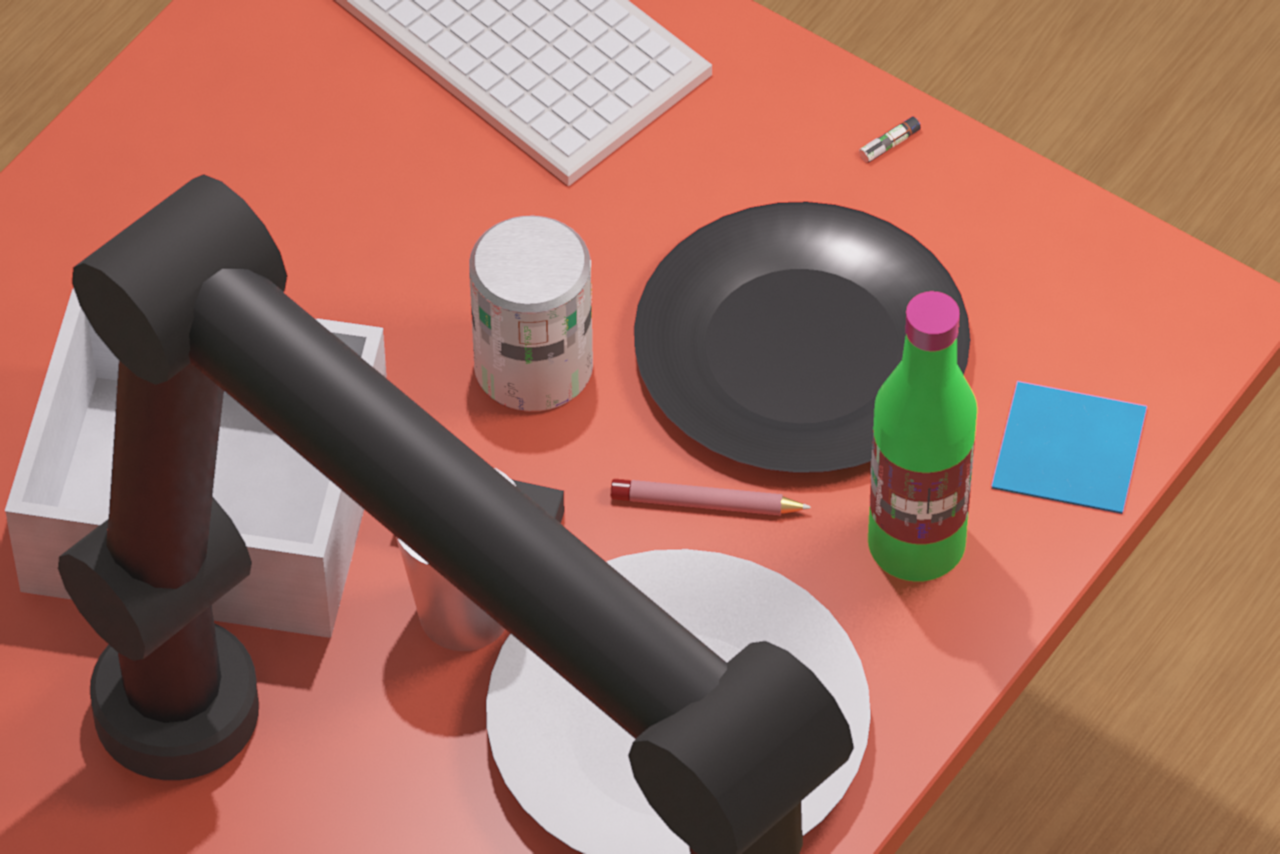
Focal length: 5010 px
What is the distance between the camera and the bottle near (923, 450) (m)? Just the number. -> 2.91
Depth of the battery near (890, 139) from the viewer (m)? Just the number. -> 3.21
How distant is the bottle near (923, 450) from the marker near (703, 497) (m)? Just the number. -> 0.19
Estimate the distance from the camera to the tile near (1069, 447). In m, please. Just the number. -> 3.08
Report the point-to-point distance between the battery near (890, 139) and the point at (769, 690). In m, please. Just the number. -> 0.86
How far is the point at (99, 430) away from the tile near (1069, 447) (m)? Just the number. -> 0.60
